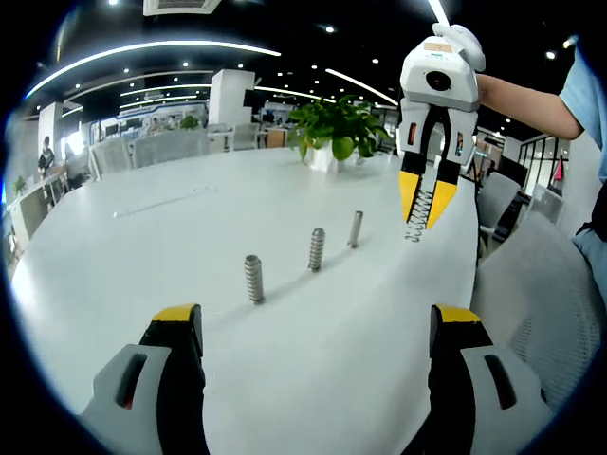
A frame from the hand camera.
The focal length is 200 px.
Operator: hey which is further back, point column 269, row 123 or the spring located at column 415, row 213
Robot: Point column 269, row 123, by depth.
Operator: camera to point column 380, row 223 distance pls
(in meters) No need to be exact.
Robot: About 0.39 m.
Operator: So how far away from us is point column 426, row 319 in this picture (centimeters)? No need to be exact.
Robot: It's about 18 cm away.
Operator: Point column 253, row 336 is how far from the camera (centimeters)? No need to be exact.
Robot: Roughly 16 cm from the viewpoint.
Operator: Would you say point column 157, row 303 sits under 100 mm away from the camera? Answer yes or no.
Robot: no
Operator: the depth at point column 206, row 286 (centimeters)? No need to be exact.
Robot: About 20 cm.
